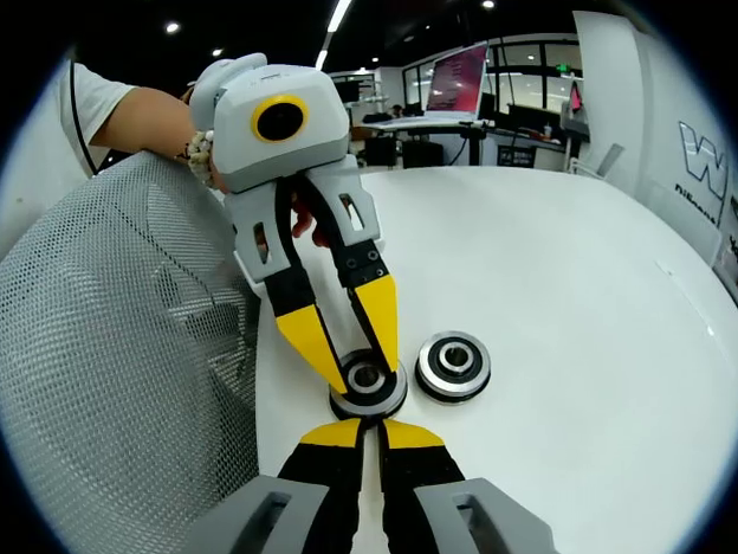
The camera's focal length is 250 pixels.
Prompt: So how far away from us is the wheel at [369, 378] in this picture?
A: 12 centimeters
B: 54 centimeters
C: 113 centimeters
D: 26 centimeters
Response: A: 12 centimeters

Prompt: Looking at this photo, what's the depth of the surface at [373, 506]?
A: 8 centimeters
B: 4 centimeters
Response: A: 8 centimeters

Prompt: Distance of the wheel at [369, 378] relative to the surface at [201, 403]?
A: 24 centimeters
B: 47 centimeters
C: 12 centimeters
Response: C: 12 centimeters

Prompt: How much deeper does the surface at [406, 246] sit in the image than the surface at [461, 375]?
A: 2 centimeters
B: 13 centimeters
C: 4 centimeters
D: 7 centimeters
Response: B: 13 centimeters

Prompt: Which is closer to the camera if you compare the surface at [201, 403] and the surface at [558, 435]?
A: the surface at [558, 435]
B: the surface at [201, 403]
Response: A: the surface at [558, 435]

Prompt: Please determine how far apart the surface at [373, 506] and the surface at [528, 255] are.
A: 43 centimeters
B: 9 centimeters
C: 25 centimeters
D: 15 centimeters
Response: C: 25 centimeters

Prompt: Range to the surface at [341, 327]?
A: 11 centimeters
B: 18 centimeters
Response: B: 18 centimeters

